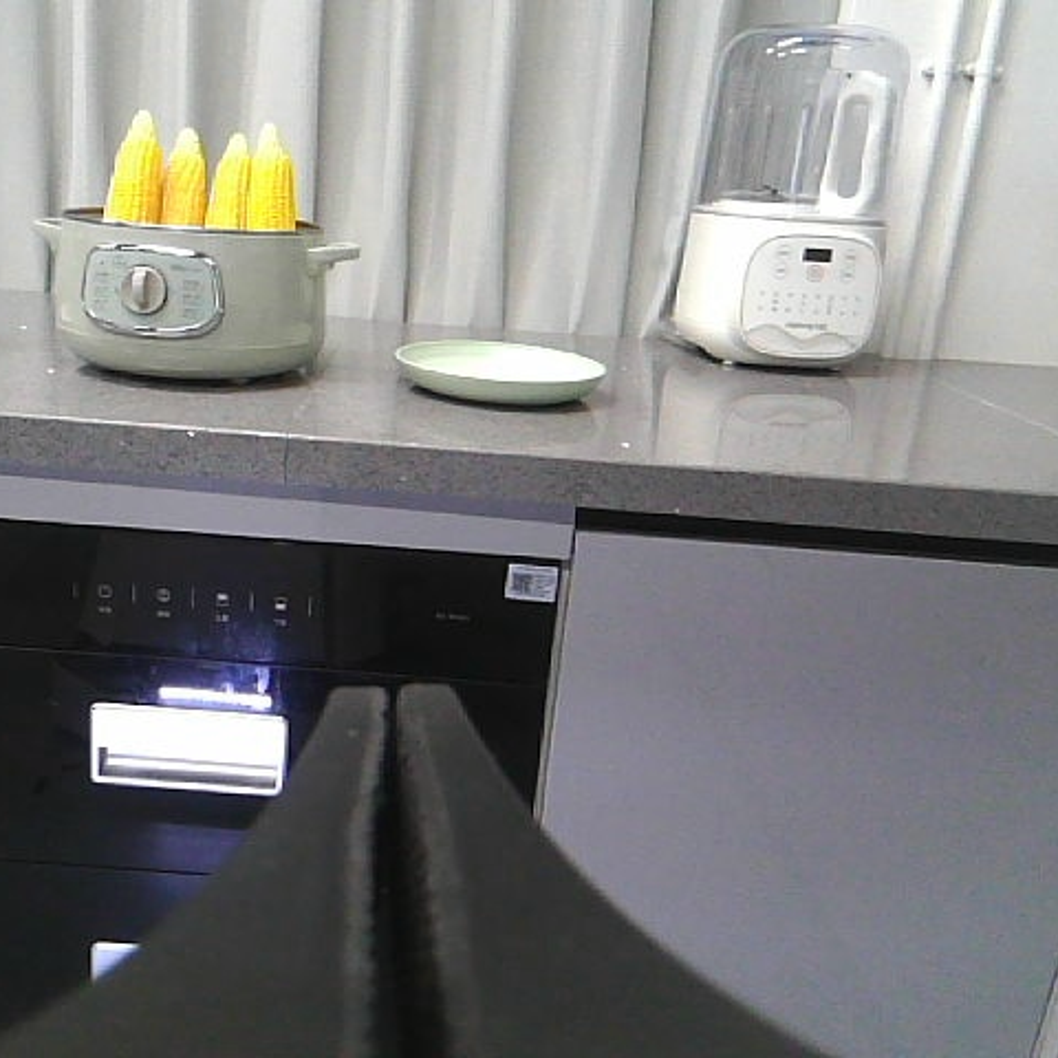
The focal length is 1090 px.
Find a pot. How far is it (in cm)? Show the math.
Location: (155, 298)
Edge pixels: (53, 286), (326, 306)
Size in pixels = √((326 - 53)² + (306 - 286)²) = 274 px
Real size ≈ 24.0 cm
Distance from the camera = focal length × real size / size in pixels = 1090 × 24.0 / 274 = 95.5 cm
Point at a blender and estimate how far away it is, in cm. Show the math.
Location: (785, 232)
Edge pixels: (702, 182), (881, 204)
Size in pixels = √((881 - 702)² + (204 - 182)²) = 180 px
Real size ≈ 21.4 cm
Distance from the camera = focal length × real size / size in pixels = 1090 × 21.4 / 180 = 129.6 cm
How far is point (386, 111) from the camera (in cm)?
135.3
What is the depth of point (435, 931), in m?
0.08
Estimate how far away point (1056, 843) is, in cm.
90.8
